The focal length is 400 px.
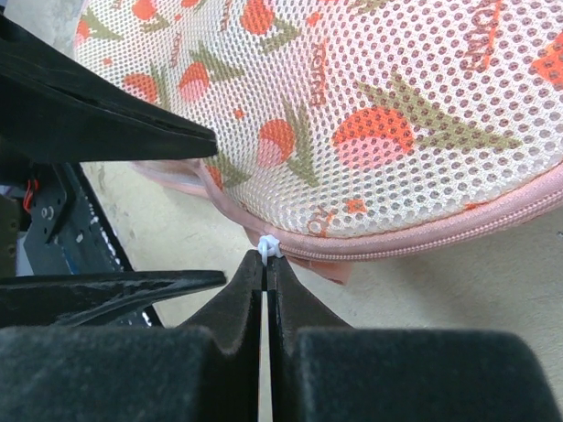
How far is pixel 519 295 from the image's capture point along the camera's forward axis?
6.29 inches

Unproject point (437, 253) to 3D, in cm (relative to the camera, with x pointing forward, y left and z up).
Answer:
(17.9, -7.0, -1.9)

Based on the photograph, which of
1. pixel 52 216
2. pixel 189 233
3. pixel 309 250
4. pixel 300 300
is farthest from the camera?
pixel 52 216

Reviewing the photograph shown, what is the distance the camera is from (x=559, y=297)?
0.152m

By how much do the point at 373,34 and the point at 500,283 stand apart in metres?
0.111

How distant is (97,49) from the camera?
0.203 meters

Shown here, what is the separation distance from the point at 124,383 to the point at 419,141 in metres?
0.104

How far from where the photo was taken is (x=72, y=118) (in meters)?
0.121

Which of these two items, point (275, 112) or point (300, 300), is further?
point (275, 112)

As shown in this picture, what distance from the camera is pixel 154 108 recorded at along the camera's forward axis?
5.31 inches

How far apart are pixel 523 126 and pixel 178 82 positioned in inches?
5.79

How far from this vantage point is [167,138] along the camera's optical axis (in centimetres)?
14.1

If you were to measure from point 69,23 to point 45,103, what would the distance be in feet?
1.214

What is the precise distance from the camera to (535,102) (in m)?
0.098

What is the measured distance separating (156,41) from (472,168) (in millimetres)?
169

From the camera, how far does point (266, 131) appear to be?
0.153 meters

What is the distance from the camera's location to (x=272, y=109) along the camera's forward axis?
15.4 cm

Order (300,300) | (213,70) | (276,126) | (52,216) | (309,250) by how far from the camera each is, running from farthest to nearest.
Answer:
(52,216), (213,70), (276,126), (309,250), (300,300)

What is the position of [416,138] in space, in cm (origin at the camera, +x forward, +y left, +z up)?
(11.5, -3.8, 2.1)

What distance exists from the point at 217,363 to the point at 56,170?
0.414 metres

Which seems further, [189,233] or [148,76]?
[189,233]

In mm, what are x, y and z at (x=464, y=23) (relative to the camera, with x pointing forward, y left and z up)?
(112, -51, 53)

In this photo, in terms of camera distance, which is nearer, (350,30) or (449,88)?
(449,88)
